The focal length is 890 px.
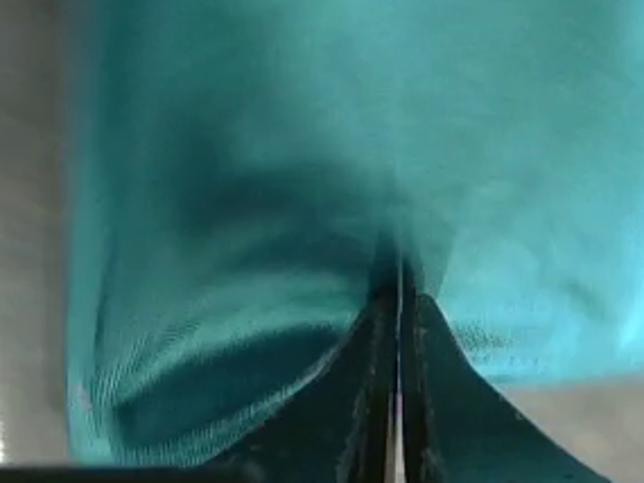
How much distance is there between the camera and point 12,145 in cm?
11.1

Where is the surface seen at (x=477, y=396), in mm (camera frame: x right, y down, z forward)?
(18, 18, 101)

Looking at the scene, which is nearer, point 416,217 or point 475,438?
point 475,438

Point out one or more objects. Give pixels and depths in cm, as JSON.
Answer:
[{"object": "napkin", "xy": [575, 1], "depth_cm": 13.0}]

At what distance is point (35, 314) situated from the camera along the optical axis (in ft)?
0.429

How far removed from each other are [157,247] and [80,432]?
40 mm

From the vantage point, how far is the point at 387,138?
0.445ft

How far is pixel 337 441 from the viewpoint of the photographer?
0.289ft

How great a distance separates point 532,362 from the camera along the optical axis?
0.601 ft

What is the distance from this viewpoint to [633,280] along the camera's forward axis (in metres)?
0.179

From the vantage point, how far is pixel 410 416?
97 millimetres

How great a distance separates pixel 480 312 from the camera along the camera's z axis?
0.168m

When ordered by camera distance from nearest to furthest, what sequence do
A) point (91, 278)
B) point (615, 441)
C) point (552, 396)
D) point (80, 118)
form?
point (80, 118) → point (91, 278) → point (552, 396) → point (615, 441)

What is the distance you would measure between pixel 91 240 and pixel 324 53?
0.042m

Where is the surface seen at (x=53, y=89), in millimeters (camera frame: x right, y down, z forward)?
(-32, -18, 107)

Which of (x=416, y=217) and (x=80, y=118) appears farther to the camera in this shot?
(x=416, y=217)

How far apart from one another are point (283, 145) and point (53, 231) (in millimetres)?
34
